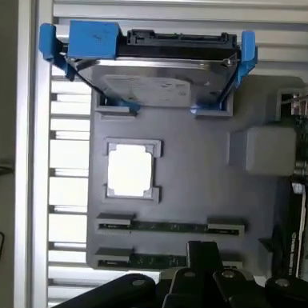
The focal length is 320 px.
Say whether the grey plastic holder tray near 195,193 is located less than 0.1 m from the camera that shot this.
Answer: No
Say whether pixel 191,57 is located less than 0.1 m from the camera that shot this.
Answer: No
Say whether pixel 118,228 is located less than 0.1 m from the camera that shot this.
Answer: No
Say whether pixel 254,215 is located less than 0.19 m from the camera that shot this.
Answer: No
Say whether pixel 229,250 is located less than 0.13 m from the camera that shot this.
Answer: No
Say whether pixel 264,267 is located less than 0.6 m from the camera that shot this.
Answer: Yes
